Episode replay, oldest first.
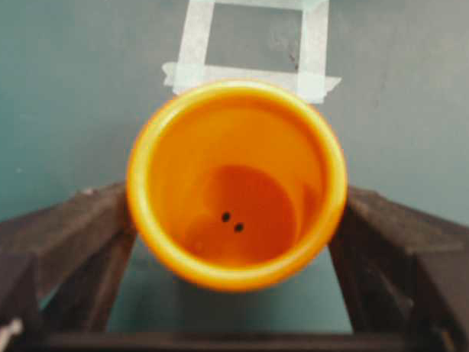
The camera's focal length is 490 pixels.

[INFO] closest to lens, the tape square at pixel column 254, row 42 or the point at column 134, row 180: The point at column 134, row 180
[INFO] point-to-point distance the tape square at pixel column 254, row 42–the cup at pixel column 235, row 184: 8 centimetres
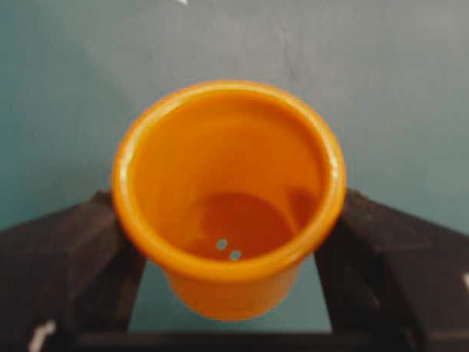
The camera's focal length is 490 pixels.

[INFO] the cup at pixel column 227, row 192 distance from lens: 16 centimetres
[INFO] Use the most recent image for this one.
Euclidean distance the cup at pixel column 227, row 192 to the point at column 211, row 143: 2 centimetres
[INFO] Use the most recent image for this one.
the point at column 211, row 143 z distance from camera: 15 centimetres
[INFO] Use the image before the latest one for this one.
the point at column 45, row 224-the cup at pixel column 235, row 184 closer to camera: The point at column 45, row 224
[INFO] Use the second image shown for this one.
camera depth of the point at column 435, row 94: 25 centimetres
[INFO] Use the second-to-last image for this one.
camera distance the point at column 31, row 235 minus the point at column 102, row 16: -12 centimetres
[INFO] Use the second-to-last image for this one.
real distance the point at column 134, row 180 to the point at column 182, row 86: 8 centimetres
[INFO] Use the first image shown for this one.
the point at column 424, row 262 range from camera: 8 centimetres
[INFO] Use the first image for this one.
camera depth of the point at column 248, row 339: 8 centimetres
